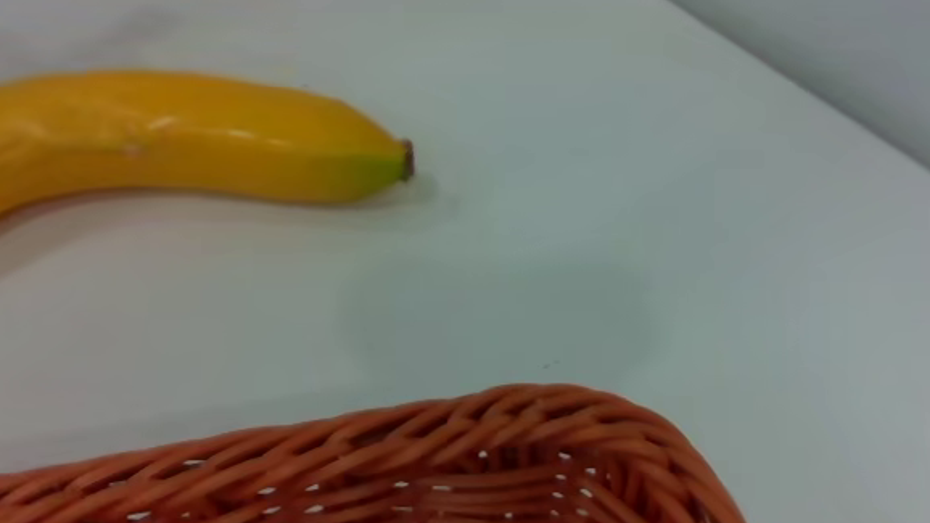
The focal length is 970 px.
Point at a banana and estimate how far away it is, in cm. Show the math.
Position in the image: (163, 137)
Opposite edges: (191, 74), (198, 189)
Apparent size = sqrt((198 - 191)**2 + (189 - 74)**2) = 115 px
Actual size ~ 3.3 cm
Depth = focal length * actual size / apparent size = 970 * 3.3 / 115 = 27.8 cm
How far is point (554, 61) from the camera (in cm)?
36.1
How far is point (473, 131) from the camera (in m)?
0.34
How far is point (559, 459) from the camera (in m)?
0.18
